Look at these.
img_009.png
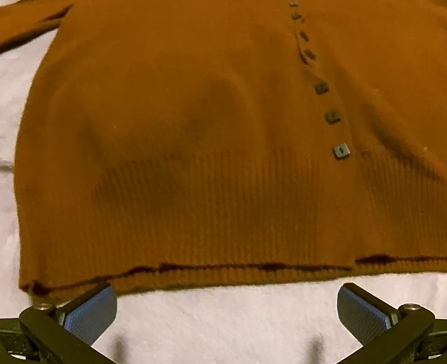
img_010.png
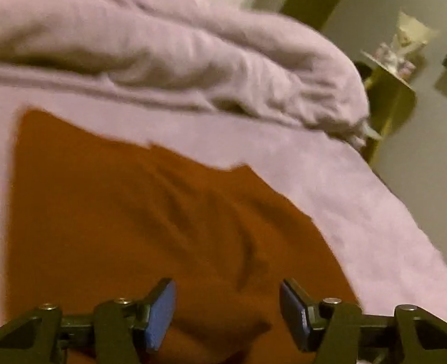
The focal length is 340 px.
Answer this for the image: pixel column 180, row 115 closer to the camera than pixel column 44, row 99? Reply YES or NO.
NO.
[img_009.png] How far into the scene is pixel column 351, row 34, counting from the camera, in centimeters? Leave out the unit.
29.0
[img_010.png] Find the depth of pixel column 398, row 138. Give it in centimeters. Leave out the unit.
205.9
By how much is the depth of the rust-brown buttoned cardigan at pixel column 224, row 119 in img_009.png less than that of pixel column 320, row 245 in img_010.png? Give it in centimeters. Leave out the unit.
11.8
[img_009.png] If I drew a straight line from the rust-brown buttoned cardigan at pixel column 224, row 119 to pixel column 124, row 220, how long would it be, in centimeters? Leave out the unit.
8.8
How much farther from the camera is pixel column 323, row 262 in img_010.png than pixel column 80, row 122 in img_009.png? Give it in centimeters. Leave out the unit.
9.6
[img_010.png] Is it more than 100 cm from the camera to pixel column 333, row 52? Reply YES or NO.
NO.
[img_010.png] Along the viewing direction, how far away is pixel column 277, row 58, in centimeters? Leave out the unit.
68.1
